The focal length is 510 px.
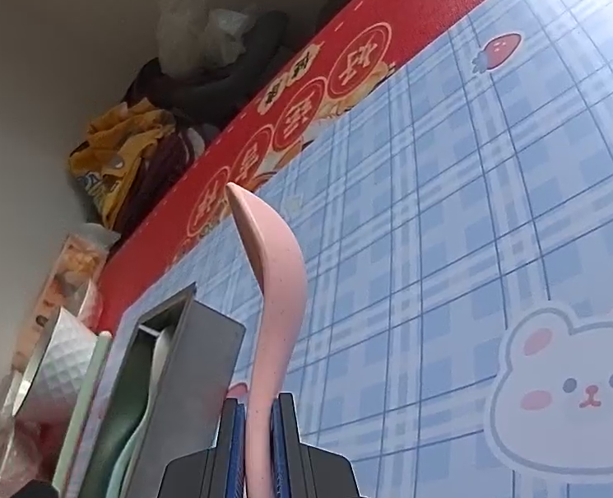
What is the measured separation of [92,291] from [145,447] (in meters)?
0.511

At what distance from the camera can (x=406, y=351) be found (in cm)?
17.8

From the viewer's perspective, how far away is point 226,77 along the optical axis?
100.9 centimetres

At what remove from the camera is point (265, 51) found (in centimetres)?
102.1

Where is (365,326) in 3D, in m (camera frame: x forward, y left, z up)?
(0.206, -0.024, -0.031)

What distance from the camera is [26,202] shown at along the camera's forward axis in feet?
3.232

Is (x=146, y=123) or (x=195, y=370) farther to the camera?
(x=146, y=123)

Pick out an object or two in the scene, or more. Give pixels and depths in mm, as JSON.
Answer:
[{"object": "pink spoon", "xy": [276, 290], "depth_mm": 133}]

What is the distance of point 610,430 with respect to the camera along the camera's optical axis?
0.103 metres

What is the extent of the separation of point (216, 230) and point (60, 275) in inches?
20.99

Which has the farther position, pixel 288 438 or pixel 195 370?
pixel 195 370

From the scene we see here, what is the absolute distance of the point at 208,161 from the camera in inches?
23.24

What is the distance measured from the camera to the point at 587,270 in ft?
0.435

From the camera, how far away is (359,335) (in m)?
0.205

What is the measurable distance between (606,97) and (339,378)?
0.495 ft

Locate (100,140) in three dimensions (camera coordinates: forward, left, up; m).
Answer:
(1.038, 0.445, 0.246)

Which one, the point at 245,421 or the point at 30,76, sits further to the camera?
the point at 30,76
